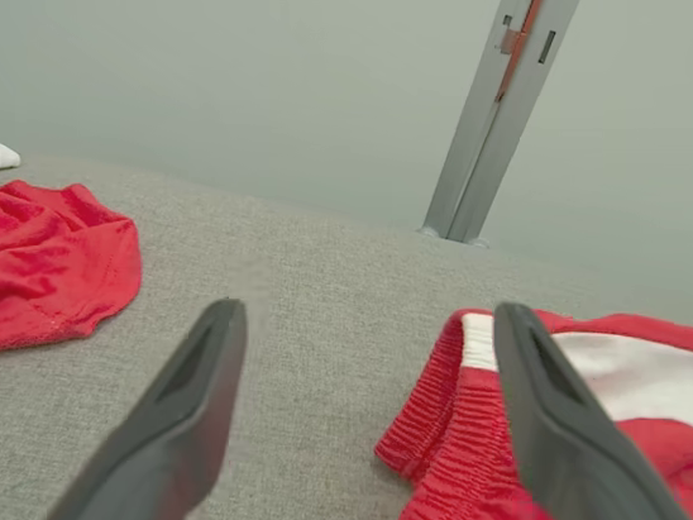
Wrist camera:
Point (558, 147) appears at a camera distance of 73.5 cm.
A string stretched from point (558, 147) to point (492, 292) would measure 40.3 cm.
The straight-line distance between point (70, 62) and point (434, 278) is 52.0 cm.
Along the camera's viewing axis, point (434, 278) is 39.6 cm out.
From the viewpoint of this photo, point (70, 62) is 69.1 cm away.
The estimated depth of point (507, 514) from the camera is 18.1 cm.
